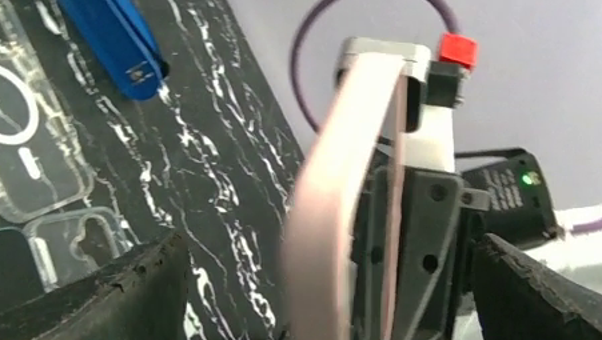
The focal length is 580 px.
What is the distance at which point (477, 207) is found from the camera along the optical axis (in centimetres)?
27.2

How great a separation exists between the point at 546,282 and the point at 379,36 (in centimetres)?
69.6

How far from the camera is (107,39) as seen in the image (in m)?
0.482

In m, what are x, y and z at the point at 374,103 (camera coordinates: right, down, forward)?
(0.016, -0.014, 0.123)

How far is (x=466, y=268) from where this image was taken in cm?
28.4

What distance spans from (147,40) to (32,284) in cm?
24.8

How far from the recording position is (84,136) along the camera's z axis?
0.437 metres

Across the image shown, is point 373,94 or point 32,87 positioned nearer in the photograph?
point 373,94

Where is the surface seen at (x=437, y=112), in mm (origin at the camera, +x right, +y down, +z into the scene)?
(68, -28, 282)

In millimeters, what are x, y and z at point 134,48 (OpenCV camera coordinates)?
(-136, -100, 483)

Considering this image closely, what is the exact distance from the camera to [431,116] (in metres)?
0.282

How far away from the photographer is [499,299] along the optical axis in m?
0.119

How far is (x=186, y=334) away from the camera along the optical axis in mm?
454

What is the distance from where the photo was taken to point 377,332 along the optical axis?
0.228m

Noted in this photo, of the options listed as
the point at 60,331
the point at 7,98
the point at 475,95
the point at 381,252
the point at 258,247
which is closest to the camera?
the point at 60,331

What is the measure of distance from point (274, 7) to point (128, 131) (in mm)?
375

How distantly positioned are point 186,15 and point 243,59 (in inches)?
4.49

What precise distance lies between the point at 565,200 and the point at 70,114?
62.5cm

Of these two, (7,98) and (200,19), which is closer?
(7,98)

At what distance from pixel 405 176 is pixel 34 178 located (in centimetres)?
24.8

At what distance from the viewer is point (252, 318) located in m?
0.546

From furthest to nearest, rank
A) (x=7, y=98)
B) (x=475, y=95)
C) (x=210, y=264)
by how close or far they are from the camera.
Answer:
(x=475, y=95), (x=210, y=264), (x=7, y=98)
